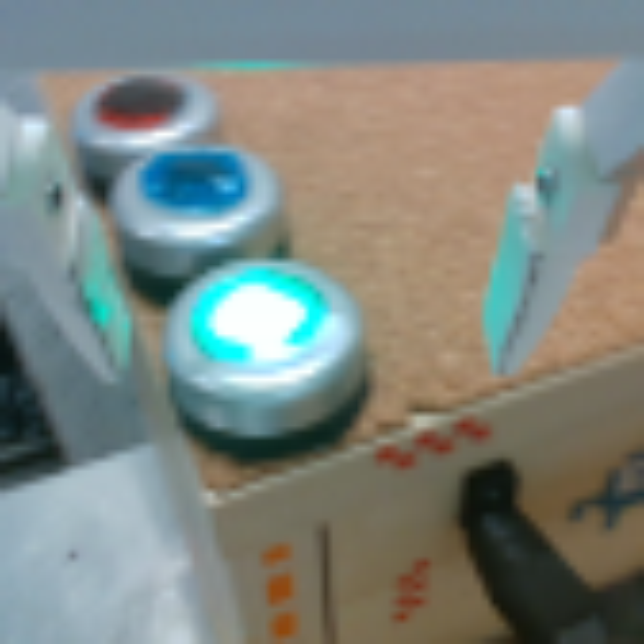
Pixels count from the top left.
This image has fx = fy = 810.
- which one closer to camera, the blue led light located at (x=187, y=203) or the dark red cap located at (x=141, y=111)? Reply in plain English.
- Checking the blue led light located at (x=187, y=203) against the dark red cap located at (x=141, y=111), the one with less depth is the blue led light.
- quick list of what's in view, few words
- three round silver buttons, box, black handle, two gripper fingers
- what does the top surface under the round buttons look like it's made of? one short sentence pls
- It looks like cork.
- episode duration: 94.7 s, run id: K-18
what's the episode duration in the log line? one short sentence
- The episode duration is 94.7 s.
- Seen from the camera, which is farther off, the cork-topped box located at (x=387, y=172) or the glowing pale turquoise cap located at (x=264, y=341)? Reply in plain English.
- Depth comparison of the cork-topped box located at (x=387, y=172) and the glowing pale turquoise cap located at (x=264, y=341): the farther is the cork-topped box.
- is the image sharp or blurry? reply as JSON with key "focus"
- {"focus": "blurry"}
